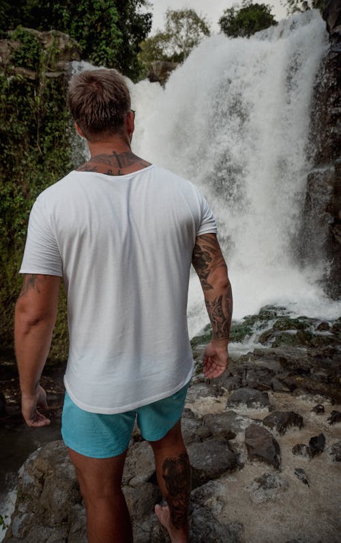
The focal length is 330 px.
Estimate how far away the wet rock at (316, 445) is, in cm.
249.9
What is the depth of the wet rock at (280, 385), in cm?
357.2
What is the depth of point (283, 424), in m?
2.795
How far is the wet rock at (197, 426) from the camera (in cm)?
281.2
